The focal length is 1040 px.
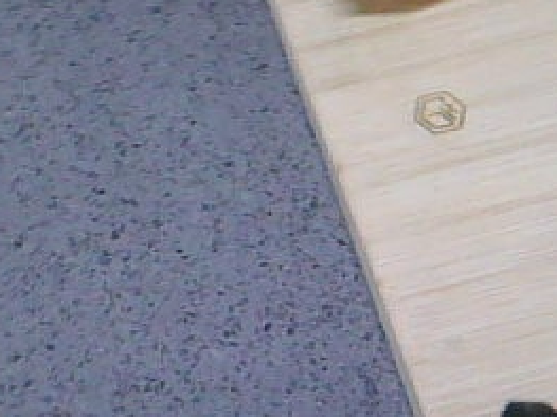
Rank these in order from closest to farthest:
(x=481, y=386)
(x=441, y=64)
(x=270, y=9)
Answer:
1. (x=481, y=386)
2. (x=441, y=64)
3. (x=270, y=9)

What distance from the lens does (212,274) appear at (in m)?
0.35

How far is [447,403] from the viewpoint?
0.31 m

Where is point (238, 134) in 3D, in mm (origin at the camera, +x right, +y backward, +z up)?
(-14, -374, 27)

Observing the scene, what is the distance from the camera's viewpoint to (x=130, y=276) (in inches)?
13.73

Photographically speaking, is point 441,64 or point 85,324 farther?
point 441,64

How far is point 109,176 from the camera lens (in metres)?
0.37

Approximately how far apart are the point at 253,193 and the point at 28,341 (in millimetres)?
90

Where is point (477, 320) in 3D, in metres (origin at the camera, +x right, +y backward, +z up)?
(0.060, -0.318, -0.034)

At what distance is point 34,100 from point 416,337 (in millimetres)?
168

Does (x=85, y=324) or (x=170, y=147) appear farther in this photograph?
(x=170, y=147)

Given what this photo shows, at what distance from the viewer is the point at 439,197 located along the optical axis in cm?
33.8

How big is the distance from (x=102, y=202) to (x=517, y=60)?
152 millimetres

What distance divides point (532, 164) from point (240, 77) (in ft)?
0.36

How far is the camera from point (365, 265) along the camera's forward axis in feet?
1.10

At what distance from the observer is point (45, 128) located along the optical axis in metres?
0.38

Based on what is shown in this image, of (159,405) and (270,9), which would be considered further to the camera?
(270,9)

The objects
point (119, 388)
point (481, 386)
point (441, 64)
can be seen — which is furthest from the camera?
point (441, 64)

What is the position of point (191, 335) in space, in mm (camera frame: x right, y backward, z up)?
(-28, -338, -41)

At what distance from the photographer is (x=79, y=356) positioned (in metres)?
0.34

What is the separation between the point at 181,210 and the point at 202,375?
0.06m

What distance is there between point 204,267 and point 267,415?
0.180 ft

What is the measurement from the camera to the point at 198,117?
1.239 ft
